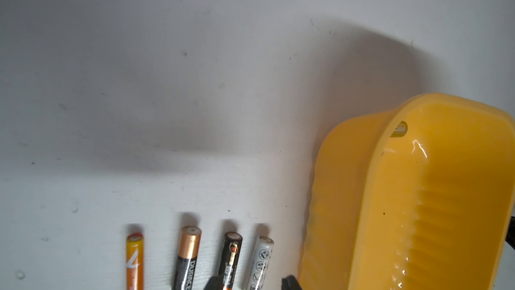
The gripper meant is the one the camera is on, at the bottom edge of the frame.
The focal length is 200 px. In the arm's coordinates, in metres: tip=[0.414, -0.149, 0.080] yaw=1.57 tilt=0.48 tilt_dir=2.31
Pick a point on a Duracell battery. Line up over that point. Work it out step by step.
Duracell battery: at (191, 233)
Going straight down, the gripper lands at: (223, 227)
Offset right in the image ≈ -0.024 m
Offset up in the image ≈ 0.004 m
Image right, in the arm's axes = (cos(yaw), sin(yaw)) = (cos(1.57), sin(1.57)) = (0.001, 1.000)
Image up, in the arm's axes = (-sin(yaw), cos(yaw)) = (-1.000, 0.001)
Move = offset right · image right + offset up · image up = -0.024 · (0.001, 1.000) + 0.004 · (-1.000, 0.001) = (-0.004, -0.024) m
Goal = tip + move = (0.414, -0.149) + (-0.004, -0.024) = (0.410, -0.173) m
Distance to move = √((-0.004)² + (-0.024)²) = 0.024 m
Lined up before moving (within 0.02 m)? 0.024 ≥ 0.02, so no
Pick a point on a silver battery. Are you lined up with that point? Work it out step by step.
Silver battery: at (263, 247)
Going straight down, the gripper lands at: (223, 227)
Offset right in the image ≈ 0.028 m
Offset up in the image ≈ -0.015 m
Image right, in the arm's axes = (cos(yaw), sin(yaw)) = (cos(1.57), sin(1.57)) = (0.001, 1.000)
Image up, in the arm's axes = (-sin(yaw), cos(yaw)) = (-1.000, 0.001)
Move = offset right · image right + offset up · image up = 0.028 · (0.001, 1.000) + (-0.015) · (-1.000, 0.001) = (0.015, 0.028) m
Goal = tip + move = (0.414, -0.149) + (0.015, 0.028) = (0.429, -0.121) m
Distance to move = √(0.015² + 0.028²) = 0.032 m
Lined up (within 0.02 m)? 0.032 ≥ 0.02, so no
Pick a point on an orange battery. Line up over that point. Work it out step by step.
Orange battery: at (134, 242)
Going straight down, the gripper lands at: (223, 227)
Offset right in the image ≈ -0.058 m
Offset up in the image ≈ 0.003 m
Image right, in the arm's axes = (cos(yaw), sin(yaw)) = (cos(1.57), sin(1.57)) = (0.001, 1.000)
Image up, in the arm's axes = (-sin(yaw), cos(yaw)) = (-1.000, 0.001)
Move = offset right · image right + offset up · image up = -0.058 · (0.001, 1.000) + 0.003 · (-1.000, 0.001) = (-0.003, -0.058) m
Goal = tip + move = (0.414, -0.149) + (-0.003, -0.058) = (0.411, -0.207) m
Distance to move = √((-0.003)² + (-0.058)²) = 0.058 m
Lined up before moving (within 0.02 m)? 0.058 ≥ 0.02, so no
